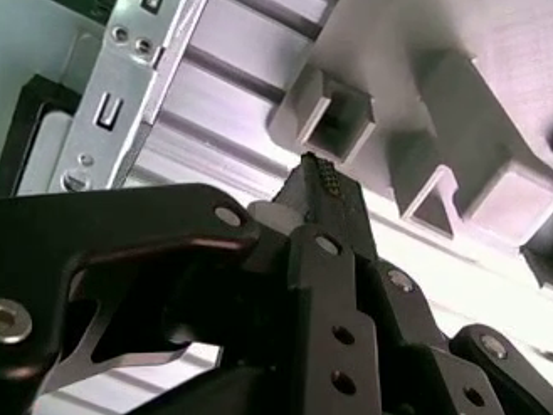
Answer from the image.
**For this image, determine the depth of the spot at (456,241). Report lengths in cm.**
Around 40.7 centimetres

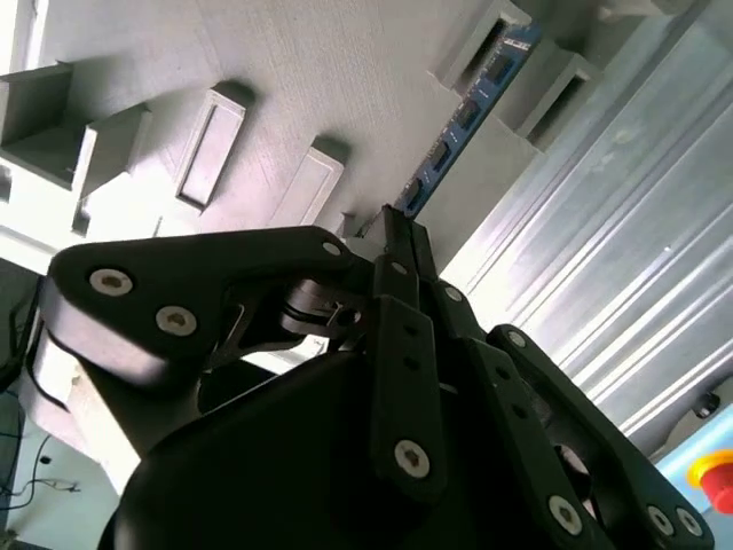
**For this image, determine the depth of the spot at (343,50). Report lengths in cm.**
Around 18.4 centimetres

